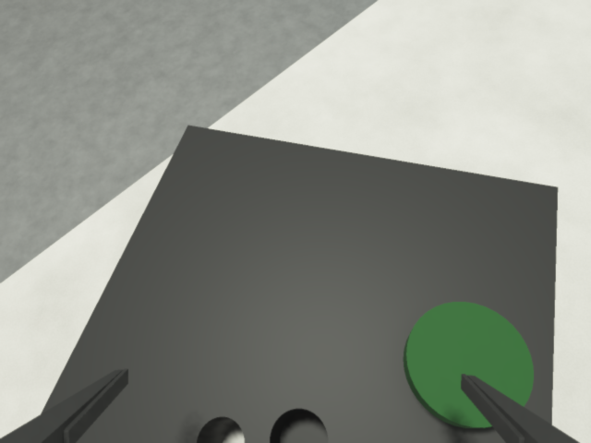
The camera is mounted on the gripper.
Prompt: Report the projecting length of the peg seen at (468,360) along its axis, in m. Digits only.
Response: 0.011

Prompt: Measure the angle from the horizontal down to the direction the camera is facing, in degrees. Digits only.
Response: 62

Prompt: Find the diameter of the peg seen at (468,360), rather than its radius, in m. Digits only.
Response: 0.046

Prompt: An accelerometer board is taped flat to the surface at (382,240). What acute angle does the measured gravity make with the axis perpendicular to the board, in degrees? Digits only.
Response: 0

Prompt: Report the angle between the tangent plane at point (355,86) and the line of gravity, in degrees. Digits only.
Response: 90

